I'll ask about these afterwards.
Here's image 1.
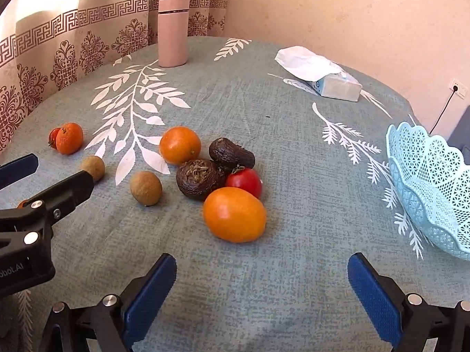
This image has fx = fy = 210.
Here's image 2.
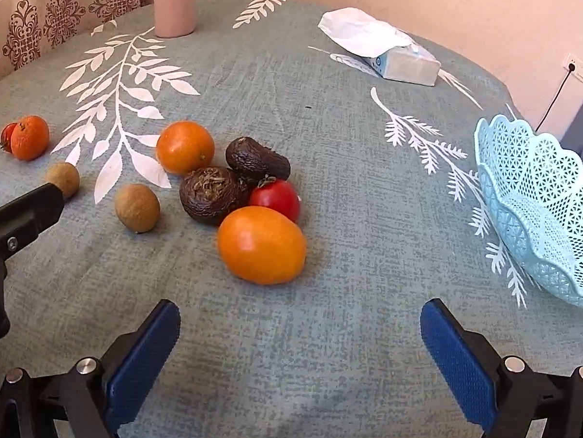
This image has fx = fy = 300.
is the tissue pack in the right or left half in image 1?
right

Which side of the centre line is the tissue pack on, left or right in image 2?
right

